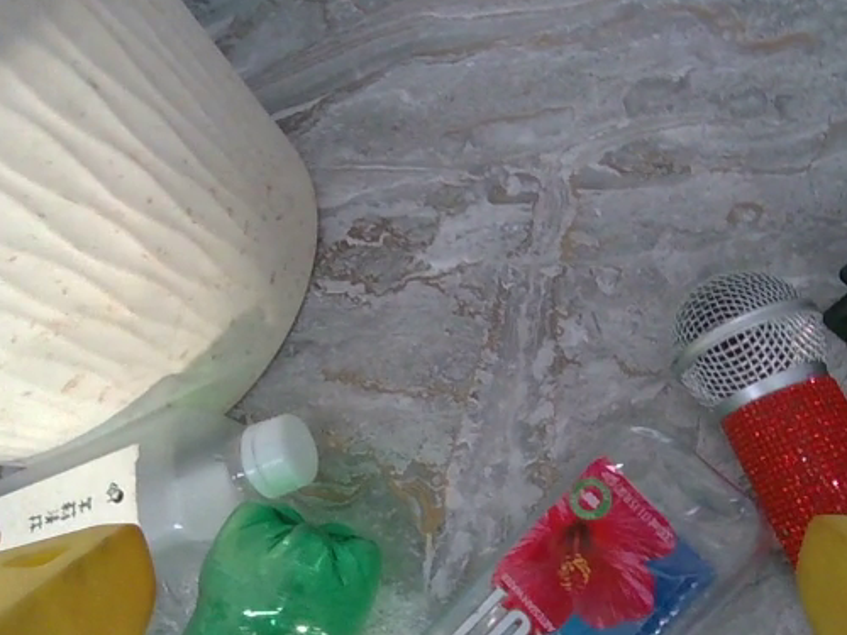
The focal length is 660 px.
Passing an item from the spot of the green bottle at (288, 583) to the spot of the red sparkly microphone, which image direction does it move: left or right?
=> right
Suppose you tipped the photo onto its side so its top edge faced right. Which of the red sparkly microphone or the green bottle at (288, 583) would sit nearer the left edge?
=> the green bottle
For 'the gripper does not have the red sparkly microphone on its ___ side' to be accurate in the camera view, which word goes in the blank, right or left?
=> left
